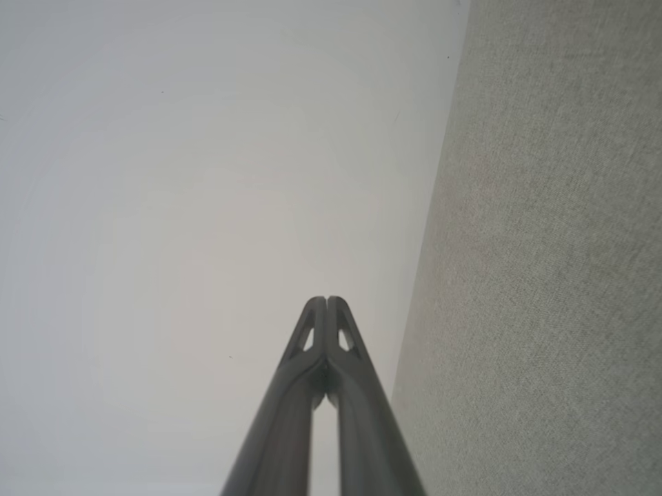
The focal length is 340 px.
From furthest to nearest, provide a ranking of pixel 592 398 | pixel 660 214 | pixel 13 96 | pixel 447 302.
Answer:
pixel 13 96, pixel 447 302, pixel 592 398, pixel 660 214

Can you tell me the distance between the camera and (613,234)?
0.14 m

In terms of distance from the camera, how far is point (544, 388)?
182 millimetres

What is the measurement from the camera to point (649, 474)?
125mm

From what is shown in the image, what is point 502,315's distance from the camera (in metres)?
0.22

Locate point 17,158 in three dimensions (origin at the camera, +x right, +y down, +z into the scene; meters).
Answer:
(-0.429, -0.122, 0.440)

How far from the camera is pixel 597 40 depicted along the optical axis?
5.86 inches

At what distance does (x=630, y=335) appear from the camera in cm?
13.4

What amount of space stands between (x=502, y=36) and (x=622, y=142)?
13.9 centimetres

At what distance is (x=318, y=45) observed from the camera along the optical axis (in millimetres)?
446

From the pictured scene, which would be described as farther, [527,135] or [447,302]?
[447,302]

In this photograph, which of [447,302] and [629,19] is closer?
[629,19]

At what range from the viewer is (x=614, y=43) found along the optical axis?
140 millimetres

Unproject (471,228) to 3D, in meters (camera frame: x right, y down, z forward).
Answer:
(0.111, -0.015, 0.272)

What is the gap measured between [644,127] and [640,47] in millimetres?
32

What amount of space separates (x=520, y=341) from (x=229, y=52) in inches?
18.15

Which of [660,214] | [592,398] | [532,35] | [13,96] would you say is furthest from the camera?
[13,96]

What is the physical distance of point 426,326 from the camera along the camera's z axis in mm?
383

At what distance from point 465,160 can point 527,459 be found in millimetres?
217

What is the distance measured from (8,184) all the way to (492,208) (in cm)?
60.6

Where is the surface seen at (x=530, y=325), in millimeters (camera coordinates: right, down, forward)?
(113, 44, 195)

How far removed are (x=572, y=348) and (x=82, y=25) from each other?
0.58 metres
